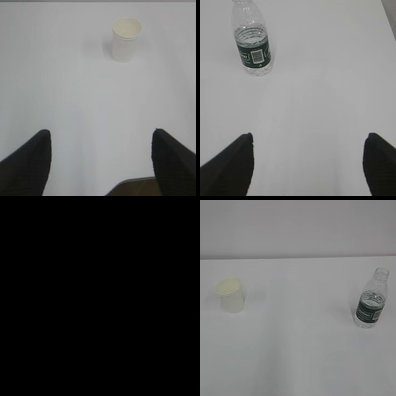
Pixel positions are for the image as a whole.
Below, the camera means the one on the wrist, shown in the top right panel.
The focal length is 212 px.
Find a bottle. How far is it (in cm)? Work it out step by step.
Position in the image: (252, 40)
Edges: (235, 40), (267, 33)
Size in pixels = sqrt((267 - 235)^2 + (40 - 33)^2) = 33 px
Actual size ≈ 5.9 cm
Distance = focal length * actual size / size in pixels = 212 * 5.9 / 33 = 37.9 cm
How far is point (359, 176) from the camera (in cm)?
32.9
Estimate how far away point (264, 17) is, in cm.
57.7
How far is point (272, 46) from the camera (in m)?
0.509
